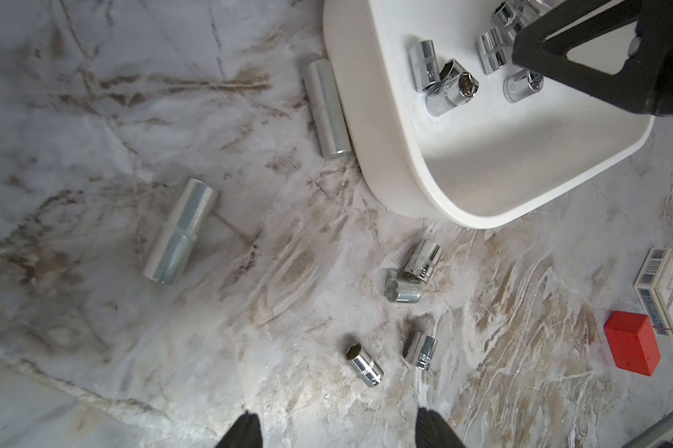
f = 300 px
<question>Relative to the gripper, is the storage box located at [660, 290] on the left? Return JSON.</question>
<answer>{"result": false}</answer>
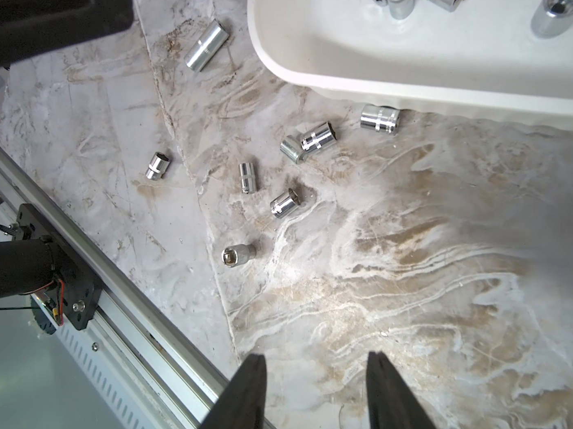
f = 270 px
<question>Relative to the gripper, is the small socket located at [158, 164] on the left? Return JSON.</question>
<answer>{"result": true}</answer>
